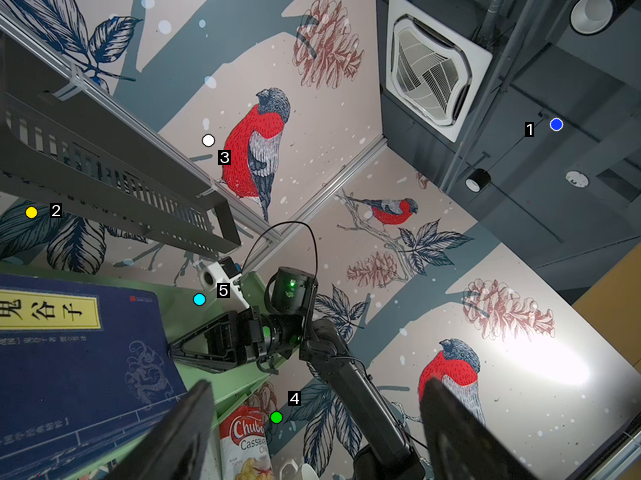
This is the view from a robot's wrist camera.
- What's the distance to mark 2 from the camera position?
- 16.6 inches
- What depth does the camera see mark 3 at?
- 21.7 inches
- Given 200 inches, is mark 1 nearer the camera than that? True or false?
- true
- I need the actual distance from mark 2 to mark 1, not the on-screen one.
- 136.3 inches
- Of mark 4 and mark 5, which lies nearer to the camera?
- mark 5
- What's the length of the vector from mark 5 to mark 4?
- 22.6 inches
